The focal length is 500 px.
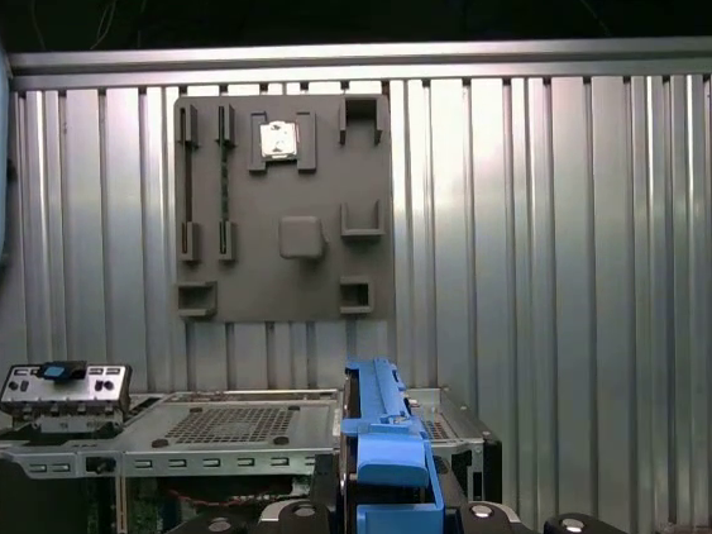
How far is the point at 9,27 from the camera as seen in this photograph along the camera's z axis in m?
1.319

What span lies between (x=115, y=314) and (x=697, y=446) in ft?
1.955

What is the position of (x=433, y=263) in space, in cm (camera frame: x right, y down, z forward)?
(7.6, -0.3, 49.5)

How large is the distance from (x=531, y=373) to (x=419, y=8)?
3.770 ft

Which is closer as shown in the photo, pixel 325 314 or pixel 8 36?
pixel 325 314

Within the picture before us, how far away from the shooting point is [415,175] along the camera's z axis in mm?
495

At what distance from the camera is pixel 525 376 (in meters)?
0.494

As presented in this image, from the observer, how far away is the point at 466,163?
19.56 inches

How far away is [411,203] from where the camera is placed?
1.623 feet

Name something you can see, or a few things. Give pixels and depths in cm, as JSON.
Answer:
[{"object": "grey fixture plate", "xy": [326, 189], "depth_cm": 48.6}]

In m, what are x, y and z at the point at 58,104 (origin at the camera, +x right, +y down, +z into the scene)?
(-0.293, -0.160, 0.490)

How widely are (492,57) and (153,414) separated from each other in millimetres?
453

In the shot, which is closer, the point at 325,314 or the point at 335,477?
the point at 335,477

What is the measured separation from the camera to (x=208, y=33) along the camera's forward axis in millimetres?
1326

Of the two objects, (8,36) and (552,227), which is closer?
(552,227)

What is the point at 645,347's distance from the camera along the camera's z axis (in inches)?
19.55

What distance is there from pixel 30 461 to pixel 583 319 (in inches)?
18.84

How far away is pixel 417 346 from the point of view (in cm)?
49.2
